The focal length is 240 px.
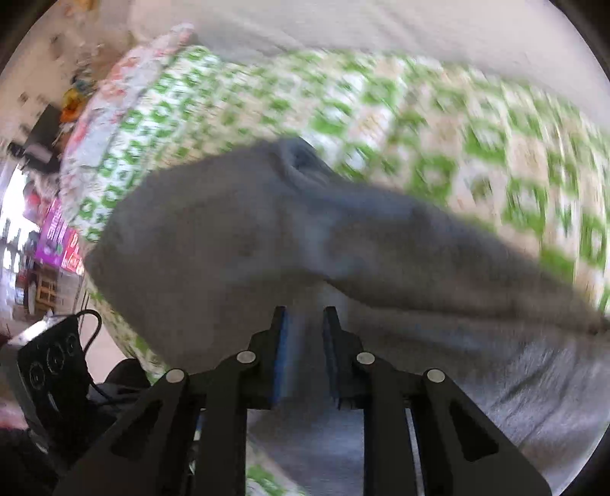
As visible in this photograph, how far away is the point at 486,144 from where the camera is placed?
0.13 m

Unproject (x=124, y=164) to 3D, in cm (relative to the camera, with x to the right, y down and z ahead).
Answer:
(-33.9, -16.5, 33.0)

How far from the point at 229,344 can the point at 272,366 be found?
111 mm

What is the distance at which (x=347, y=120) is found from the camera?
20.7 centimetres

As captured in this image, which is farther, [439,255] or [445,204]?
[445,204]

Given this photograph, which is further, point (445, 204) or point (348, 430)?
point (445, 204)

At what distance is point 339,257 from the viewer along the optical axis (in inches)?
6.00

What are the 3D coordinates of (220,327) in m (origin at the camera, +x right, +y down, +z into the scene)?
(-0.068, 0.063, 0.180)

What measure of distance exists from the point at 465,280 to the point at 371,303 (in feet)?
0.19

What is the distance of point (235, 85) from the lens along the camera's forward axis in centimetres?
29.7

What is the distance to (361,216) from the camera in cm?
15.6

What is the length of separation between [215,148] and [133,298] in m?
0.21

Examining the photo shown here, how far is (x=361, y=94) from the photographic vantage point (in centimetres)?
20.5

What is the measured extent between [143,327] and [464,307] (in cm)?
29.1

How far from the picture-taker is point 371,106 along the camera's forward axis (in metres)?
0.20

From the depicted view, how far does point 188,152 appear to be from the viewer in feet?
0.99

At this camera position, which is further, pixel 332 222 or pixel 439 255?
pixel 332 222

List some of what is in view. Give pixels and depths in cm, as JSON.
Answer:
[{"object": "green-and-white patterned bedspread", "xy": [439, 126], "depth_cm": 15.9}]
